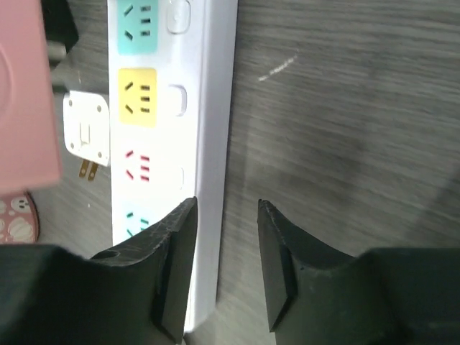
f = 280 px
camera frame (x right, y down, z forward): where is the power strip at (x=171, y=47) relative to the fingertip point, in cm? (-2.8, -8.3, -0.3)
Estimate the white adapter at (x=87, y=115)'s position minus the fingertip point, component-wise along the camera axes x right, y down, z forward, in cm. (-11.1, -6.3, 7.1)
